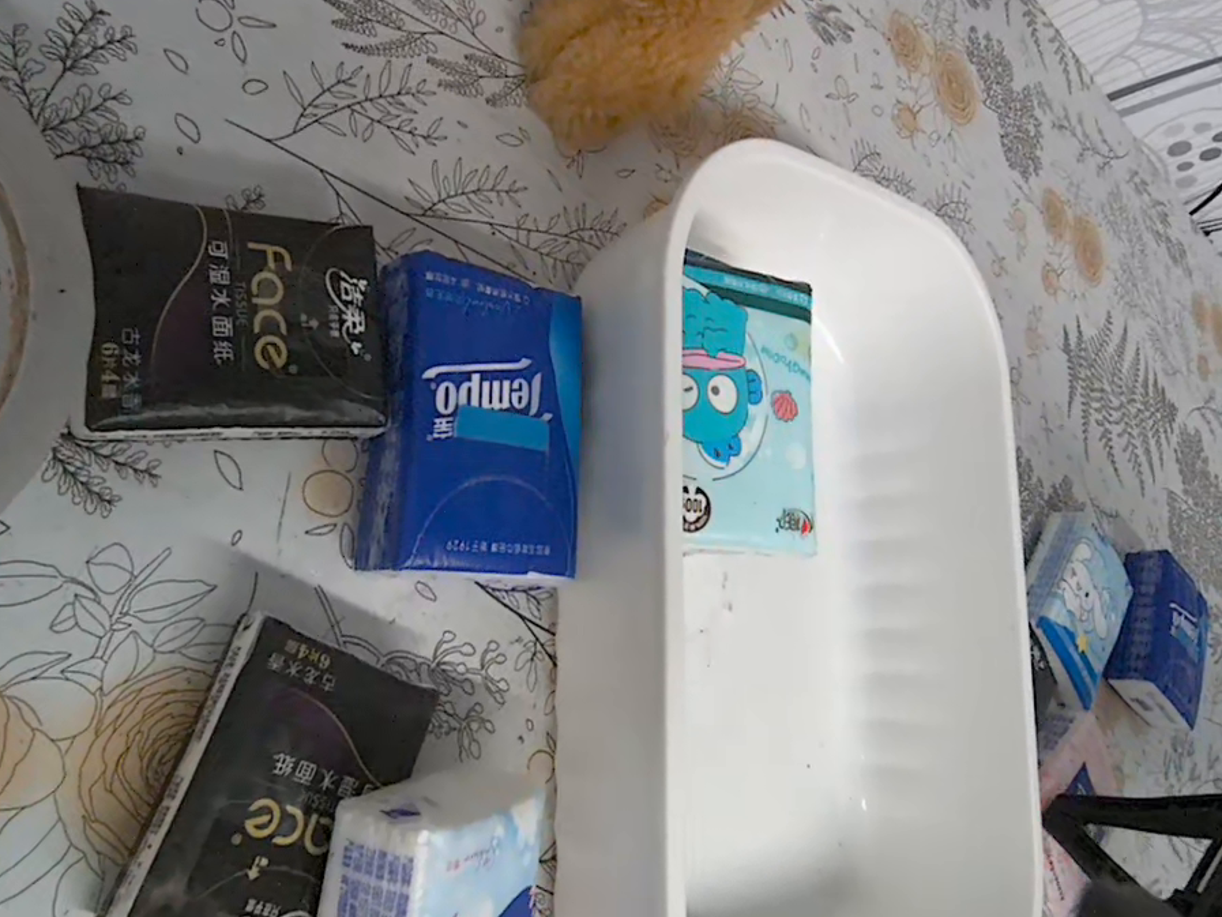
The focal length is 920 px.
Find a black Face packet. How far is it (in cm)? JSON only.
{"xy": [240, 324], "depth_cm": 19.7}
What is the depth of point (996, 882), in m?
0.30
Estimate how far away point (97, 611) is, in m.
0.20
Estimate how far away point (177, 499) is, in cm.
20.8
